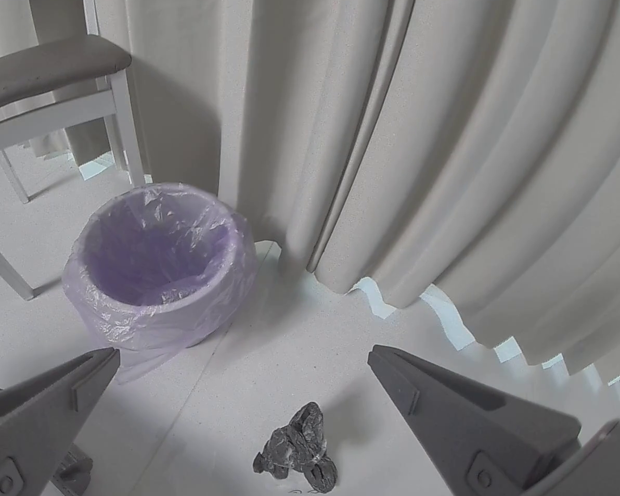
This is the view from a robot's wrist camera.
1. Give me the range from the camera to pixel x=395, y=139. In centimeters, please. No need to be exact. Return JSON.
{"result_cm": 35}
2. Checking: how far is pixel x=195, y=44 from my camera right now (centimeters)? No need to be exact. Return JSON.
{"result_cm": 35}
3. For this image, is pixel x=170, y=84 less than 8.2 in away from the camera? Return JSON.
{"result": false}
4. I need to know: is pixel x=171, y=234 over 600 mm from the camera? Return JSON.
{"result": false}
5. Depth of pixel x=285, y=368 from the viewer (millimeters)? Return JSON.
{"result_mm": 505}
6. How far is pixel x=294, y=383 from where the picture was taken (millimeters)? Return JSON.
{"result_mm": 491}
